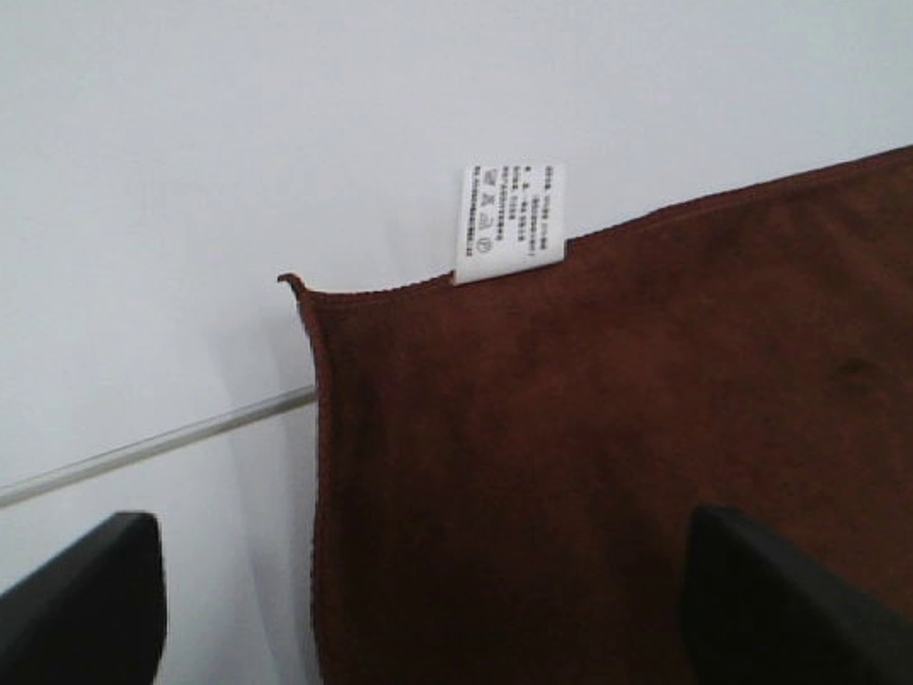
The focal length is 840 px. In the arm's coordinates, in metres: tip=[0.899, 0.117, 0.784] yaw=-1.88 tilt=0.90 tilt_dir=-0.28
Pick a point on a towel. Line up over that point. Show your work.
Towel: at (597, 491)
Spot straight below the gripper: (424, 653)
Offset right in the image ≈ 0.038 m
Offset up in the image ≈ 0.035 m
Image right, in the arm's axes = (cos(yaw), sin(yaw)) = (cos(-1.88), sin(-1.88)) = (-0.304, -0.953)
Image up, in the arm's axes = (-sin(yaw), cos(yaw)) = (0.953, -0.304)
Move = offset right × image right + offset up × image up = 0.038 × (-0.304, -0.953) + 0.035 × (0.953, -0.304) = (0.022, -0.047) m
Goal = tip + move = (0.899, 0.117) + (0.022, -0.047) = (0.921, 0.070) m
Length of the move = √(0.022² + (-0.047)²) = 0.052 m
Lined up before the move (within 0.02 m)? 0.052 ≥ 0.02, so no
